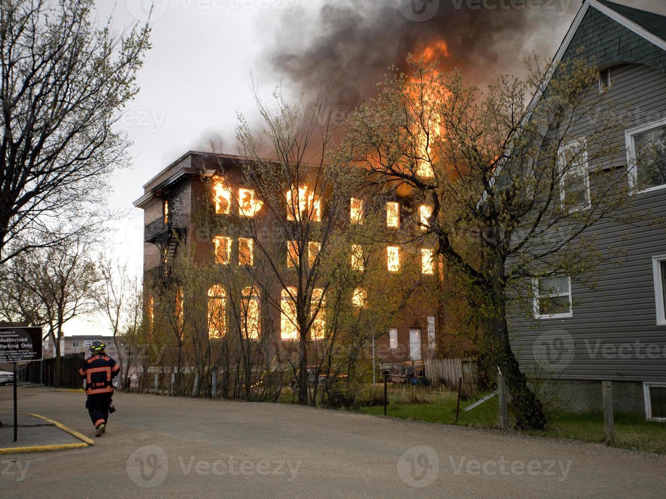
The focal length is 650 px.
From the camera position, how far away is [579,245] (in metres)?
15.2

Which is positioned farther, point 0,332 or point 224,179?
point 224,179

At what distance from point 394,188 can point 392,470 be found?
32.1 feet

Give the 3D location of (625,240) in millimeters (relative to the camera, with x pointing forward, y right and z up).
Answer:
(16695, 7466, 241)

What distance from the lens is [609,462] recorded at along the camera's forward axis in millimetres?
9448

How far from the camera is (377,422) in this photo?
1405 centimetres

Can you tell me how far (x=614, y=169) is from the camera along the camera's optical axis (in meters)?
13.3

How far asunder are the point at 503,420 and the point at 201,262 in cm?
2072

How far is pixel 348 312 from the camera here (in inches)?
731

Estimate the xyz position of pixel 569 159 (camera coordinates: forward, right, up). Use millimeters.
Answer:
(13020, 4716, 1805)

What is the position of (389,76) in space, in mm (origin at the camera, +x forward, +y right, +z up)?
(14925, 1288, 3984)

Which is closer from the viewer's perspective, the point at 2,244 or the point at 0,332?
the point at 0,332

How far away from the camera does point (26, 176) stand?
566 inches

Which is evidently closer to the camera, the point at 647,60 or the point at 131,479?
the point at 131,479

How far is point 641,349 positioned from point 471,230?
236 inches

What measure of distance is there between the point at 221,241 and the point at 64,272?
70.3 ft

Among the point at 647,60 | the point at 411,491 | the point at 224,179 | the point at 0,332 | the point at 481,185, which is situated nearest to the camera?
the point at 411,491

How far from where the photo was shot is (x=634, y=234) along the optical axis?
16.8 meters

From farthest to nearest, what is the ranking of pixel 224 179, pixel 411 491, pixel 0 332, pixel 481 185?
1. pixel 224 179
2. pixel 481 185
3. pixel 0 332
4. pixel 411 491

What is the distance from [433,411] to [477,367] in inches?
143

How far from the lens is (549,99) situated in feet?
45.8

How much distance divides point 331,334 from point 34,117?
32.0 ft

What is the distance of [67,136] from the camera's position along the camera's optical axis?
605 inches
